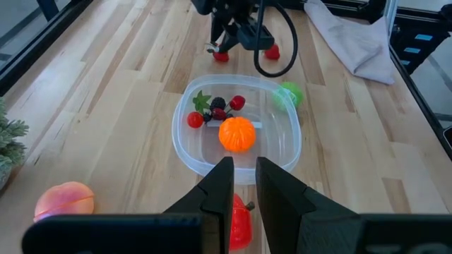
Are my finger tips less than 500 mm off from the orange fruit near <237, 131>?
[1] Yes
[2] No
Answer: 1
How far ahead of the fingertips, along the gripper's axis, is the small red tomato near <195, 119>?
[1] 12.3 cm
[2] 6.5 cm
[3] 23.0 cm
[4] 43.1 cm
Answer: 3
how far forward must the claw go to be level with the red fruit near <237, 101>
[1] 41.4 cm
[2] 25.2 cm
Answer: 2
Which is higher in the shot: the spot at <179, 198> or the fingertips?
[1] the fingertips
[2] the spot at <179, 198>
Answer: 1
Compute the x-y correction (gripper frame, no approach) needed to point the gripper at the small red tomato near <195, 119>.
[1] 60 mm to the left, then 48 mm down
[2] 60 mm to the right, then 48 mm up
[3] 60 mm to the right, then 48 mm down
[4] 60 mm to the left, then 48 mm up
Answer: 1
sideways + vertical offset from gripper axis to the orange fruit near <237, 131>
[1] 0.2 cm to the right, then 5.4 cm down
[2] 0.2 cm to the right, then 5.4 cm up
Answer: 1
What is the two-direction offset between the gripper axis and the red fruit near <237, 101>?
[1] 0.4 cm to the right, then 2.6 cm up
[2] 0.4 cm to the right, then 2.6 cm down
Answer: 2
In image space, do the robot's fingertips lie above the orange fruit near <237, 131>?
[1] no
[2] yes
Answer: 1
